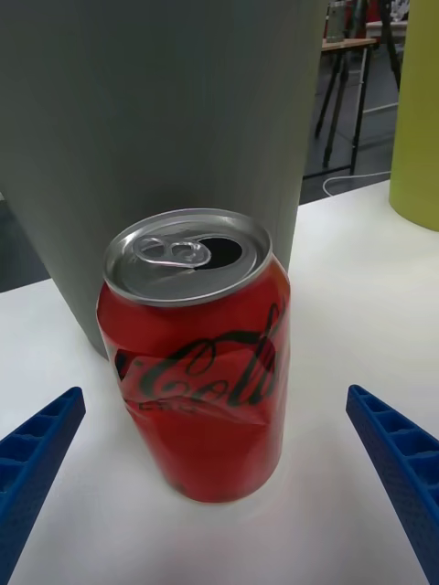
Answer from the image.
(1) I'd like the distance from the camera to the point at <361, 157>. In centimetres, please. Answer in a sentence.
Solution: The point at <361, 157> has a depth from the camera of 263.0 centimeters.
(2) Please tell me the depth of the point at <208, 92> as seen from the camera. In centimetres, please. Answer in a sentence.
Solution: From where the picture was taken, the point at <208, 92> is about 12.9 centimeters away.
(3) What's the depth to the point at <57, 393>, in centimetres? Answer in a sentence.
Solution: Looking through the camera, the point at <57, 393> is about 22.7 centimeters away.
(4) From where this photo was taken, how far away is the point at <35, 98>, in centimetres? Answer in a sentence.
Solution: The range from the camera to the point at <35, 98> is 12.3 centimeters.
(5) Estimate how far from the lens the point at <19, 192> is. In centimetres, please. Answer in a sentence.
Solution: From the lens, the point at <19, 192> is about 16.0 centimeters away.
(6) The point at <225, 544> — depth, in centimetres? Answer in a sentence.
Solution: The z-distance from the camera to the point at <225, 544> is 15.7 centimeters.
